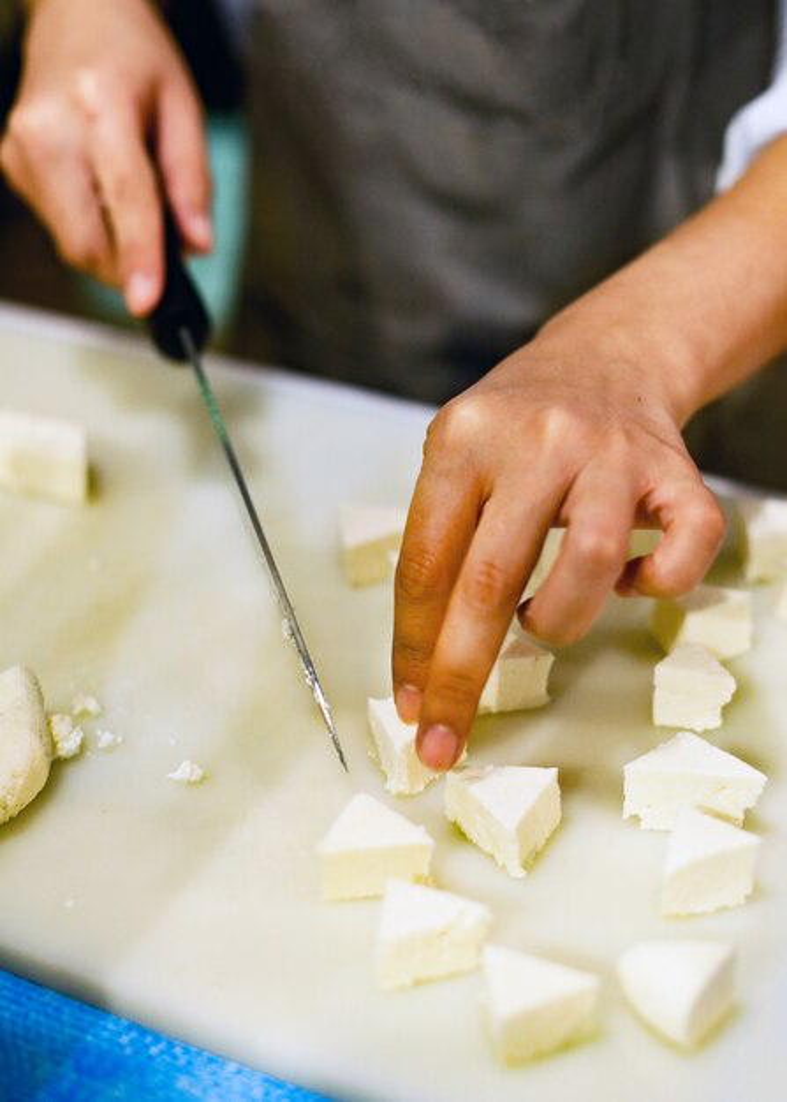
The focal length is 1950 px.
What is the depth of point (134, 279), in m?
0.805
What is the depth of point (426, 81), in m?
0.851
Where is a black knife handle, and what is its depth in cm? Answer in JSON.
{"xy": [178, 303], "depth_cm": 81.3}
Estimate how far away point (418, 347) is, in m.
0.930
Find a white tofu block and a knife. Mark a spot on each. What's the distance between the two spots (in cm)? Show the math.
White tofu block: at (689, 782), depth ≈ 66.7 cm
Knife: at (185, 344), depth ≈ 81.7 cm
Difference in the image plane ≈ 25.1 cm
Depth difference = 81.7 - 66.7 = 15.0 cm
Straight-line distance = sqrt(difference in the image plane^2 + depth difference^2) = sqrt(25.1^2 + 15.0^2) = 29.2 cm
